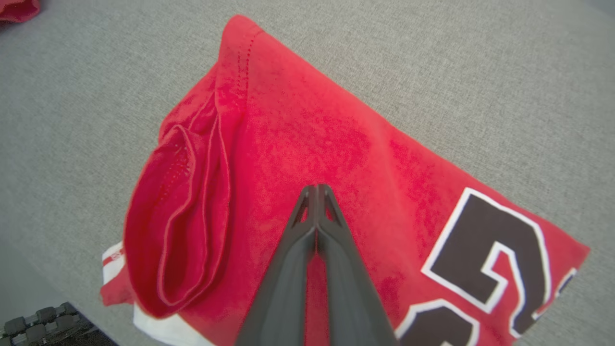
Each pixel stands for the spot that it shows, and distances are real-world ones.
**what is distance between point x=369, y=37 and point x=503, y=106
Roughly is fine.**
They're about 110 millimetres apart.

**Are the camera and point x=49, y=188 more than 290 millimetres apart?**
no

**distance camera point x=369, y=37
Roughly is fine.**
Maybe 181 millimetres.

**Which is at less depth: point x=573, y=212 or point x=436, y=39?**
Point x=573, y=212 is nearer.

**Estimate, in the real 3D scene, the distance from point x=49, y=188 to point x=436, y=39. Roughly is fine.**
313 millimetres or so.

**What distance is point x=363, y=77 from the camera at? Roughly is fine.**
It's about 171 millimetres away.

